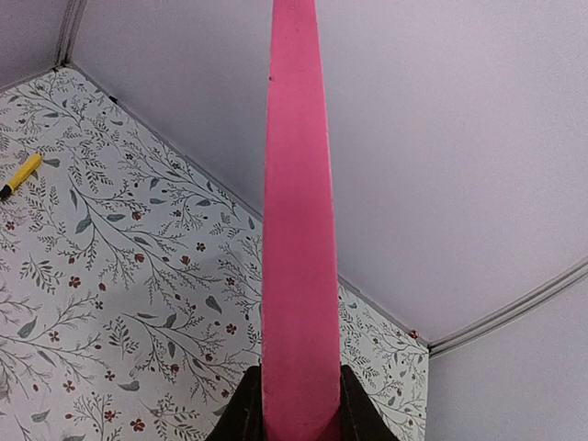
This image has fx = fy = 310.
Prompt: What's nearer the camera in this picture, the point at (180, 42) or the point at (363, 227)? Reply in plain English.
Response: The point at (180, 42), by the look of it.

Prompt: Say the depth of the point at (214, 312). A rough figure will do. Reply in plain English.
Response: It's roughly 44 cm from the lens.

Prompt: How much distance separates the camera from the point at (341, 81)? A rough figure will do. Reply in plain English.
Response: 45 cm or so.

Prompt: What depth does the camera see the point at (140, 296) at? A rough figure will do. Reply in plain English.
Response: Maybe 39 cm.

Prompt: Which lies at a shorter distance from the camera: the point at (244, 370) or the point at (331, 103)? Reply in plain English.
Response: The point at (244, 370) is nearer.

